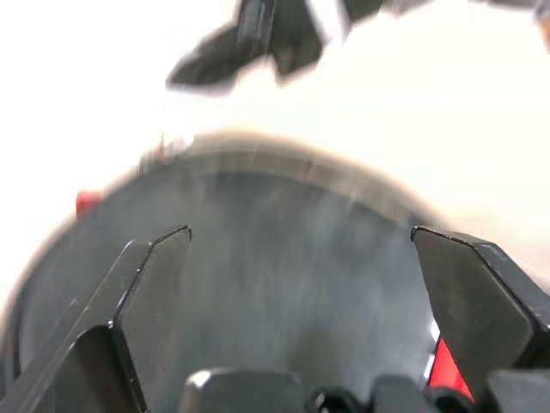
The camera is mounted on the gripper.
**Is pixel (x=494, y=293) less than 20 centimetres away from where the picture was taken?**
Yes

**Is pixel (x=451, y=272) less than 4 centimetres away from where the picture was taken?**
No

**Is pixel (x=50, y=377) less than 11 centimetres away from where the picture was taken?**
Yes

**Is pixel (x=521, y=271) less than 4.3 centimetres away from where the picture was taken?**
No

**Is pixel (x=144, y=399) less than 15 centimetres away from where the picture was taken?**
Yes

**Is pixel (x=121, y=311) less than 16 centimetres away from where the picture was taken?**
Yes

